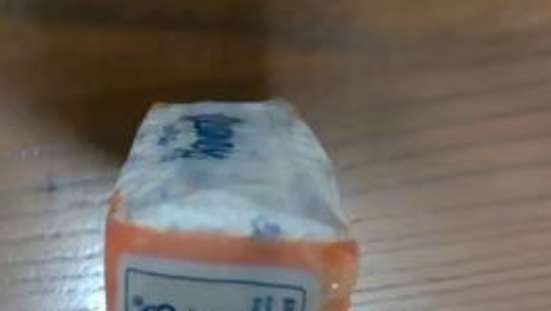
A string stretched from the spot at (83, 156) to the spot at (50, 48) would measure 2.1 centimeters.
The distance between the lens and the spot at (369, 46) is 12.7 centimeters.
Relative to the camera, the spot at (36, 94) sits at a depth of 12.1 centimeters.
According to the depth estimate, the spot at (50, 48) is 11.9 centimeters from the camera.
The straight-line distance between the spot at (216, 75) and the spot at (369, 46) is 2.9 centimeters.
